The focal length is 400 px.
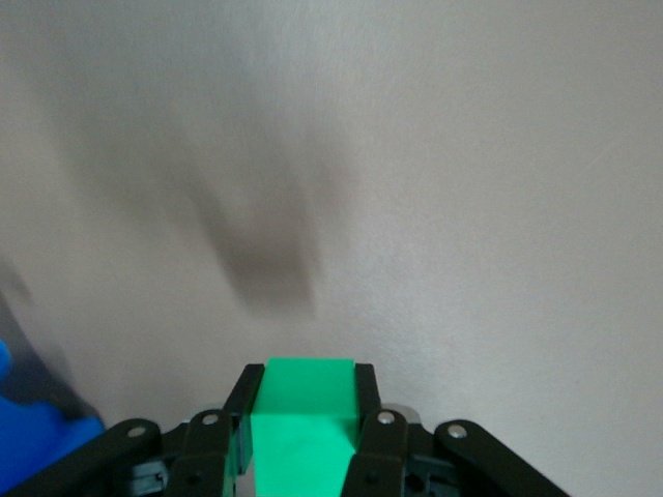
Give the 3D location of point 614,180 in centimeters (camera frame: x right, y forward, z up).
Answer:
(14.3, 20.3, 3.7)

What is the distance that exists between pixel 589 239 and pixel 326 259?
0.14m

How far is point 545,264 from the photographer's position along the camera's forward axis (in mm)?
214

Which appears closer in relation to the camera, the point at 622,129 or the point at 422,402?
the point at 622,129

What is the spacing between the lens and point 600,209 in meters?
0.21

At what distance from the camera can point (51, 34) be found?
0.18 m

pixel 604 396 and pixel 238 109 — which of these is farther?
pixel 604 396

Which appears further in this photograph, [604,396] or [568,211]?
[604,396]

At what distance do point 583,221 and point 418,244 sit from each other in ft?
0.29

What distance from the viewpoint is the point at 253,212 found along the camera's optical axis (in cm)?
20.5

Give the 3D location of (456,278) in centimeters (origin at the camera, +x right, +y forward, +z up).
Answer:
(6.6, 21.6, -1.4)

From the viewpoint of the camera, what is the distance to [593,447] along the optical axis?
248mm

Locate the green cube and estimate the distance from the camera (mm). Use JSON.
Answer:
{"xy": [306, 420], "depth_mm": 121}

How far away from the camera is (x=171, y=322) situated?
0.22m

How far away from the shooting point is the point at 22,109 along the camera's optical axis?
19.0 cm

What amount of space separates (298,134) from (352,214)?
48mm

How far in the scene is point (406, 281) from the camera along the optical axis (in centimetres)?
21.7
